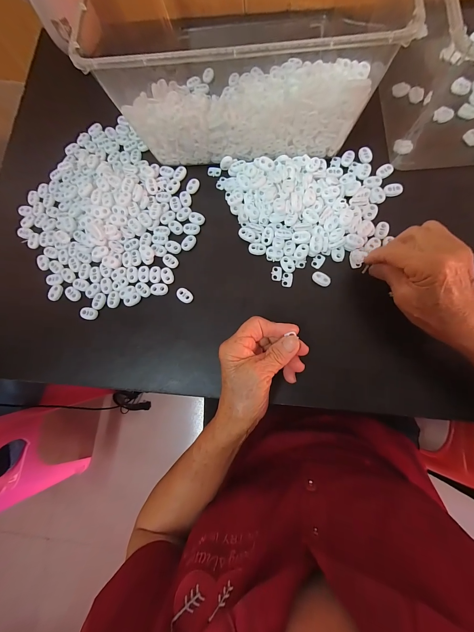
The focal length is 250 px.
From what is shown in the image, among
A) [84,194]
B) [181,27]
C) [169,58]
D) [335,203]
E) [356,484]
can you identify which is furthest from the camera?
[181,27]

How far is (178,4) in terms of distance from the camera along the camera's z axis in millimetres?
407

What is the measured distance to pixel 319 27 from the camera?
1.291ft

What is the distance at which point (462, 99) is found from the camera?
1.105ft

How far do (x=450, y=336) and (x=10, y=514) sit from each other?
5.658 ft

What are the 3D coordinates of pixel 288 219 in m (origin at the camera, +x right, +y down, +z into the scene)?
(0.065, -0.123, 0.318)

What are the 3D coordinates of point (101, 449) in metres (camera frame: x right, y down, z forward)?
(-0.591, 0.579, 1.093)

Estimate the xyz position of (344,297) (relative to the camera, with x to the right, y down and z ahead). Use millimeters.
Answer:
(138, -24, 320)

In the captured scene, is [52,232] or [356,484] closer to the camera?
[356,484]

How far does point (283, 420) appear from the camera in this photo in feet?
1.181

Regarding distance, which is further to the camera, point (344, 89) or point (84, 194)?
point (84, 194)

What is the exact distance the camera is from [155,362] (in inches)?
12.42

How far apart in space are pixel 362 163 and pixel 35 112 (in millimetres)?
563

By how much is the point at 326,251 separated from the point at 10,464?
3.335 feet

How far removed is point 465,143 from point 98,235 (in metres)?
0.492

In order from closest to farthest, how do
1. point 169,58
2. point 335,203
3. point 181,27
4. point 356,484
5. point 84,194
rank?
point 169,58, point 356,484, point 335,203, point 84,194, point 181,27

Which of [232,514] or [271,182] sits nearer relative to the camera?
[232,514]

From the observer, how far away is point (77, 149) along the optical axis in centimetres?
37.9

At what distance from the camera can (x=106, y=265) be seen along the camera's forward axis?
1.097 ft

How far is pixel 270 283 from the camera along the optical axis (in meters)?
0.317

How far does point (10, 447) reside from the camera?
2.294ft

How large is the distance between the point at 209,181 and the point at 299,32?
303 millimetres

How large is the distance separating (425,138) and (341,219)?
0.543 ft
